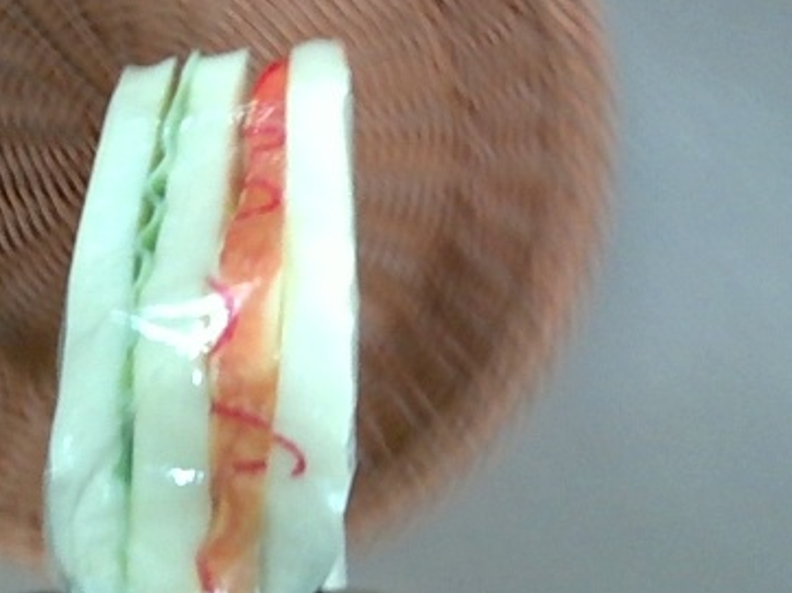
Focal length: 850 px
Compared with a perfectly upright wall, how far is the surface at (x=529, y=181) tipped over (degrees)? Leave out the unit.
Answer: 31
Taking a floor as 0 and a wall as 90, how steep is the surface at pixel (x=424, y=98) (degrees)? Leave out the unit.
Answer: 2
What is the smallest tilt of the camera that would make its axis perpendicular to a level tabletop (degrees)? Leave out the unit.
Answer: 17
